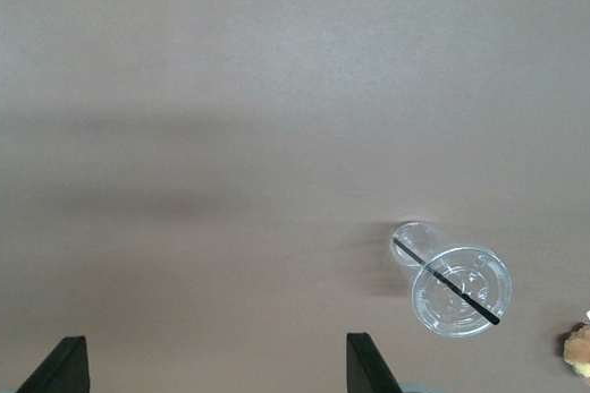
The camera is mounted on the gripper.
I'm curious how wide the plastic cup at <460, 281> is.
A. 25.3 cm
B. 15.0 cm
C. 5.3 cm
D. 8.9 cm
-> D
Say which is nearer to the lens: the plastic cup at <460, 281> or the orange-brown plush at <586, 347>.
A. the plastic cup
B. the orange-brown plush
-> A
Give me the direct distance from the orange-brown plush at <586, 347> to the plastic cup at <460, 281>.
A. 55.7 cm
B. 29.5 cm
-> B
